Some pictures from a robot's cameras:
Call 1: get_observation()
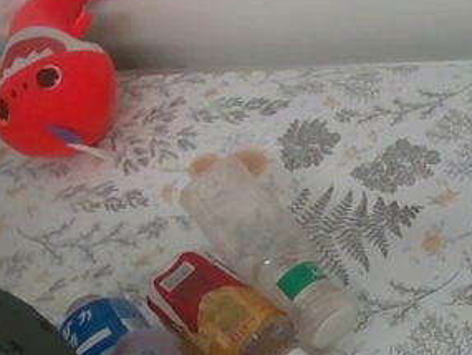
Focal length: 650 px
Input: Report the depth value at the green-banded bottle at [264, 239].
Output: approximately 0.481 metres
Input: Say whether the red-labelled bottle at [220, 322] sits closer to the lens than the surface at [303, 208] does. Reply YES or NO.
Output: YES
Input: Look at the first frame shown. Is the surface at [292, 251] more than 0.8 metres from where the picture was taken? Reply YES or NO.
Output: NO
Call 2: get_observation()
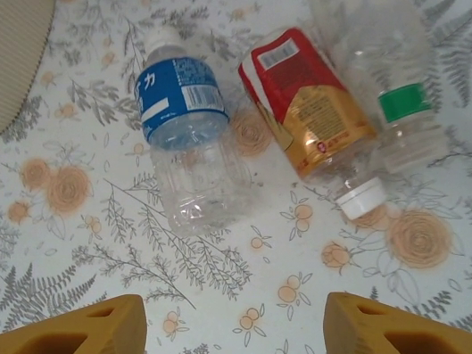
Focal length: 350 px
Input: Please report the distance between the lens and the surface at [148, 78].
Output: approximately 0.246 metres
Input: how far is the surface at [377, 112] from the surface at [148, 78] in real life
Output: approximately 0.155 metres
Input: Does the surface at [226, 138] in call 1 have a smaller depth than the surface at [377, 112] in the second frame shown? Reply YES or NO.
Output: NO
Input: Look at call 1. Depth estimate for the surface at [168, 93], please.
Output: approximately 0.707 metres
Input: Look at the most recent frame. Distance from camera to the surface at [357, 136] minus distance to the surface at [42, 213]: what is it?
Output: approximately -0.106 metres
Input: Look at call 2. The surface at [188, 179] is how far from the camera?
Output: approximately 0.282 metres
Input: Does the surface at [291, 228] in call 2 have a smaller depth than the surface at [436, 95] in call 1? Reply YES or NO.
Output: YES
